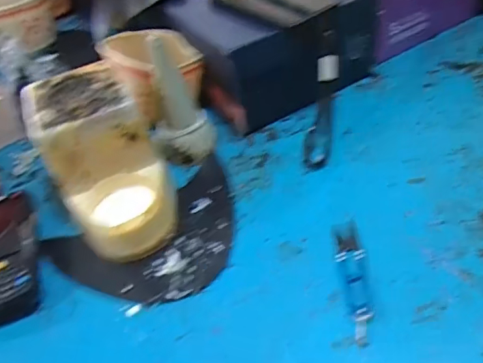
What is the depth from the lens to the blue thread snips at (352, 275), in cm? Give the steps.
Opposite edges: (335, 225), (366, 345)
Actual span across the view: about 10.8 cm
Span in the image = sqrt((366 - 335)^2 + (345 - 225)^2) = 124 px
Focal length: about 480 px
Distance from the camera = focal length * actual span / span in the image = 480 * 10.8 / 124 = 41.8 cm
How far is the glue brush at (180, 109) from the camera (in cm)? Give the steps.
Opposite edges: (147, 38), (214, 148)
Actual span across the view: about 14.2 cm
Span in the image = sqrt((214 - 147)^2 + (148 - 38)^2) = 129 px
Distance from the camera = focal length * actual span / span in the image = 480 * 14.2 / 129 = 52.8 cm
